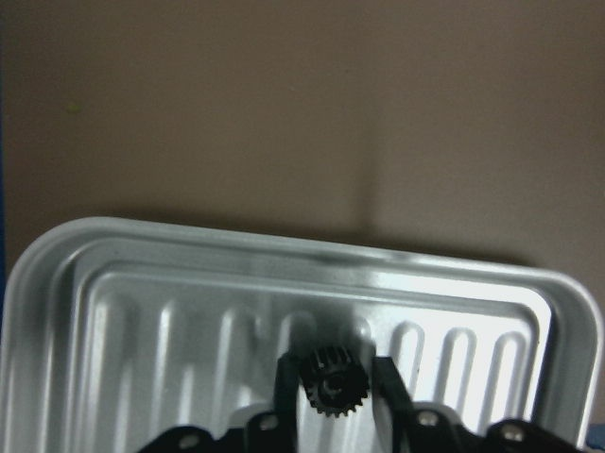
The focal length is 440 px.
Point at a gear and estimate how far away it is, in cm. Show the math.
Pixel: (335, 377)
Opposite edges: (325, 348), (346, 414)
Size in pixels = √((346 − 325)² + (414 − 348)²) = 69 px
True size ≈ 2.2 cm
Distance = focal length × true size / size in pixels = 440 × 2.2 / 69 = 14.0 cm
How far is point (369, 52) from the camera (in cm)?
14.7
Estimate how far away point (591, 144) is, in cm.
16.2
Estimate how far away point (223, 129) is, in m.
0.143
